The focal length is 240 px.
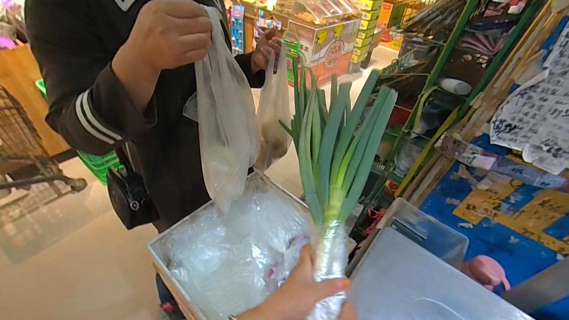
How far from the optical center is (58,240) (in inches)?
61.60

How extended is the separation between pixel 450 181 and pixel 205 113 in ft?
1.900

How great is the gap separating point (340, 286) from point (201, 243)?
0.482m

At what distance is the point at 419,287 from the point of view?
464 millimetres

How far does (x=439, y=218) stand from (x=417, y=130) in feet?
0.822

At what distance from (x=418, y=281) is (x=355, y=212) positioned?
0.707 metres

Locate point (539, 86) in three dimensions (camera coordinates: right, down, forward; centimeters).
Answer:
(42.5, -12.3, 40.8)

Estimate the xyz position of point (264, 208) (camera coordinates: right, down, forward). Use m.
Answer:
(-0.066, 0.162, 0.819)

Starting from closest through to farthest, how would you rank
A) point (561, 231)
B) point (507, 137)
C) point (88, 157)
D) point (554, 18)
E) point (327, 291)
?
point (327, 291)
point (554, 18)
point (507, 137)
point (561, 231)
point (88, 157)

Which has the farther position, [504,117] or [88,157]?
[88,157]

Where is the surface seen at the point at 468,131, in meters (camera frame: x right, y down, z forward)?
(0.392, -0.061, 0.522)

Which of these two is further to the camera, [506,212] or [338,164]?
[506,212]

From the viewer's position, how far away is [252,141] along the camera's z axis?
55.0 cm

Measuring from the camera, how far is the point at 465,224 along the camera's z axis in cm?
63.0

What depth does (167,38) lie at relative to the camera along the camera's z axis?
32.8 centimetres

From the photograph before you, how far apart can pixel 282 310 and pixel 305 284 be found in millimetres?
45

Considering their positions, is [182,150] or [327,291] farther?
[182,150]

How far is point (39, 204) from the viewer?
1.784 metres

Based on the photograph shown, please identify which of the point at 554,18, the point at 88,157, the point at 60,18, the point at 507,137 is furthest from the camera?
the point at 88,157

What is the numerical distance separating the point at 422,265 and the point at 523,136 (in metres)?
0.310

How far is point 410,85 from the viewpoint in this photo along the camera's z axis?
0.652m

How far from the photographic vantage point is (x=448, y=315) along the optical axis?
1.432 feet

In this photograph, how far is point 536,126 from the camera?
0.439 metres
